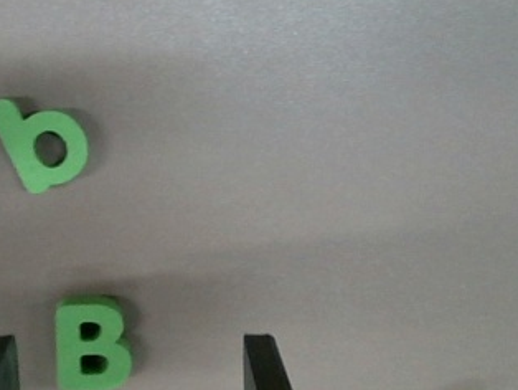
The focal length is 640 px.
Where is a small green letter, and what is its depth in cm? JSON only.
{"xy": [89, 321], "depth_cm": 21.1}
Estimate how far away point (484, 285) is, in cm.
22.6
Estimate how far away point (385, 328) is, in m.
0.23
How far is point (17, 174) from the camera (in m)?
0.21
